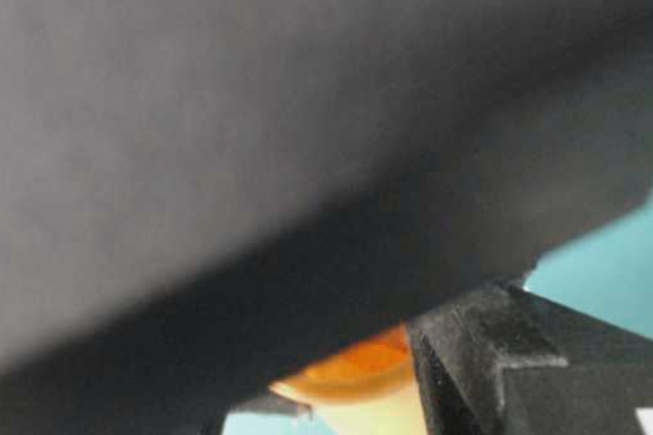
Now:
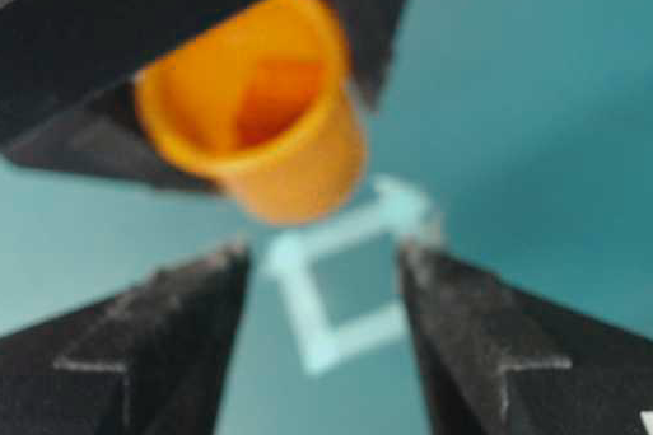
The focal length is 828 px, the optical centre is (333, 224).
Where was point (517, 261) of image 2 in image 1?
hidden
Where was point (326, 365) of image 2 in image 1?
out of view
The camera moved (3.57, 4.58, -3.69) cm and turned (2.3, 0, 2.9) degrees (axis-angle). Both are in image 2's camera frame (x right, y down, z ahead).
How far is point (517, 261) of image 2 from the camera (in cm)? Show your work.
Same point in image 1: hidden, so can't triangulate
Depth by eye: about 33.4 cm
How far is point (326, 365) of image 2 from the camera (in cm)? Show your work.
Same point in image 1: out of view, so can't triangulate
Depth by eye: about 33.8 cm
